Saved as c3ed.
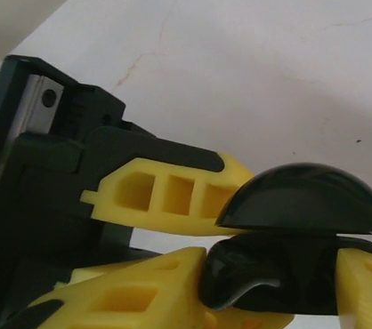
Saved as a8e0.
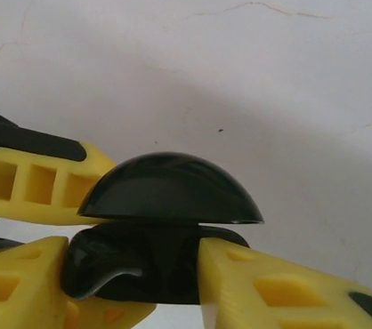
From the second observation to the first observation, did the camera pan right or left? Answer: Left.
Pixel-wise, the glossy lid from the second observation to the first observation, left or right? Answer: Right.
